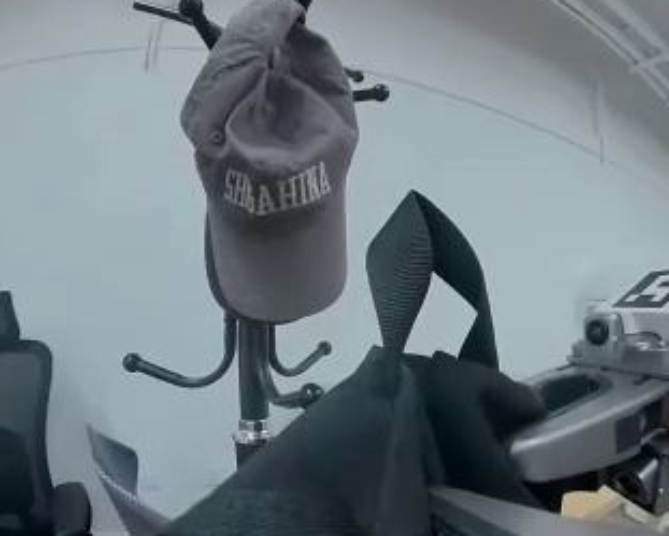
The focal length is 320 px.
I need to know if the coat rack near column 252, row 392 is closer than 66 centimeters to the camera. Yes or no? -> Yes.
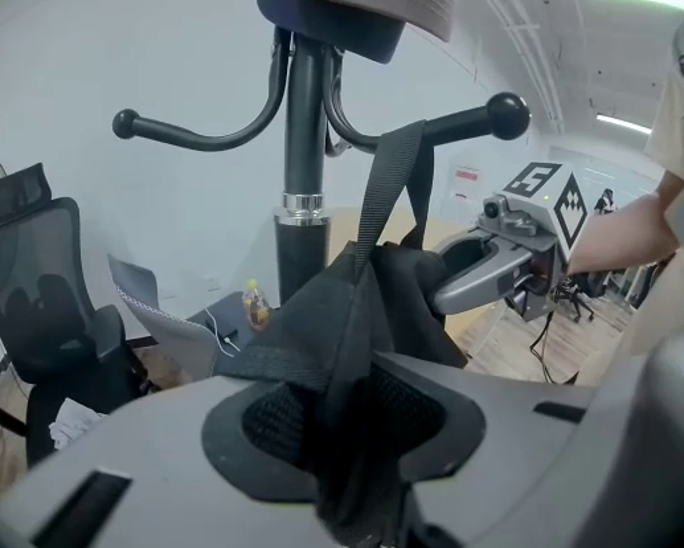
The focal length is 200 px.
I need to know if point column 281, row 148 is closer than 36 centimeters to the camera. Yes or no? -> No.
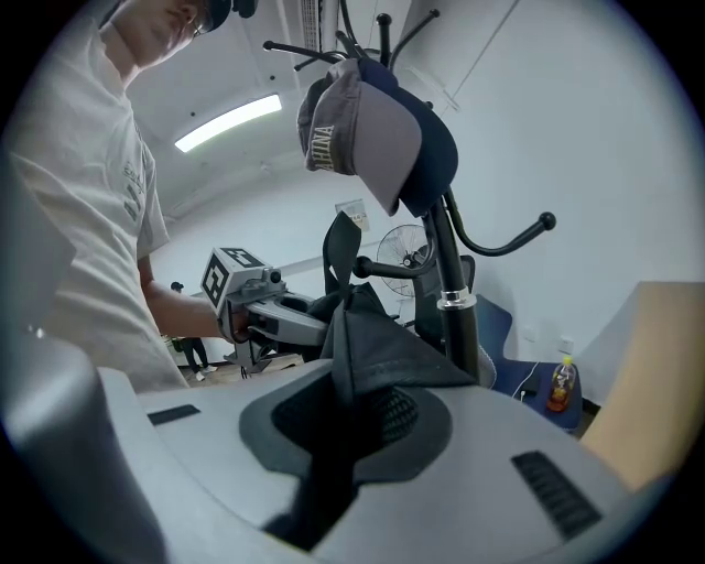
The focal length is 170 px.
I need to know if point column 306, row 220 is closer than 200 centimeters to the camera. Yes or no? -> No.
